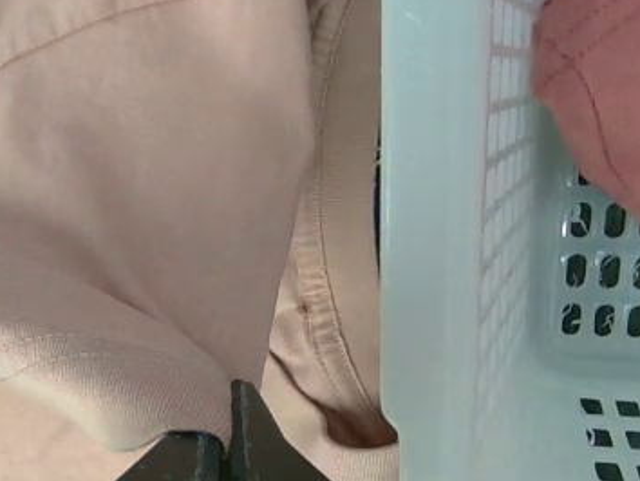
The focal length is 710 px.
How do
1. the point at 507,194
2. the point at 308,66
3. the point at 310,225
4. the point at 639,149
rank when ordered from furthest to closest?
the point at 310,225 → the point at 308,66 → the point at 639,149 → the point at 507,194

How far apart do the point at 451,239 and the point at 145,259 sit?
0.120 metres

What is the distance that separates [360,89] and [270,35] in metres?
0.035

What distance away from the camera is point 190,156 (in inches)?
8.76

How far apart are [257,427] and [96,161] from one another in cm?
14.1

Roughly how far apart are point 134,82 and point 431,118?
126mm

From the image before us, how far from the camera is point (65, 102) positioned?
0.226 m

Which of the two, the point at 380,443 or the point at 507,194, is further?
the point at 380,443

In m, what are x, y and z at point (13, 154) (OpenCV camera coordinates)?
(-0.101, -0.029, 0.226)

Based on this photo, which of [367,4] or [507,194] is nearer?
[507,194]

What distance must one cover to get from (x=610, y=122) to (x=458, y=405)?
8.9 centimetres

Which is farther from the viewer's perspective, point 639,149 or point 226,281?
point 226,281

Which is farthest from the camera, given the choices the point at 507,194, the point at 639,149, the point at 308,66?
the point at 308,66

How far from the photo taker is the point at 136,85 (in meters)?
0.223

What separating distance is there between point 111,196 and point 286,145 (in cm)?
5.9

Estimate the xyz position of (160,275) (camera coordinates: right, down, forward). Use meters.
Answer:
(-0.051, 0.011, 0.222)

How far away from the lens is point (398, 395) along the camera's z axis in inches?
5.51

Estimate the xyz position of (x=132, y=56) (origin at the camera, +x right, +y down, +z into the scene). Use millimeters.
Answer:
(-59, -58, 223)

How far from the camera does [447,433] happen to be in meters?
0.142

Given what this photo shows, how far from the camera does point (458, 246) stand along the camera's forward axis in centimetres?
13.4

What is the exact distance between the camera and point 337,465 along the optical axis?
0.827 feet

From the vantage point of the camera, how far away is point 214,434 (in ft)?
0.354

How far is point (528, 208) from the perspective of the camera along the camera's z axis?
0.695 feet
